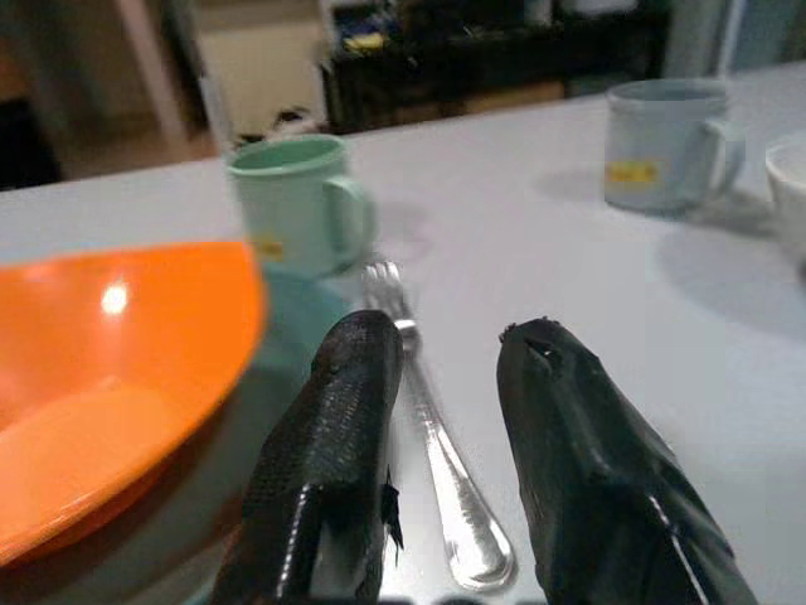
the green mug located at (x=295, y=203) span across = 7.8 centimeters.
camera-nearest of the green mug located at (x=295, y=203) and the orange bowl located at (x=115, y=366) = The orange bowl.
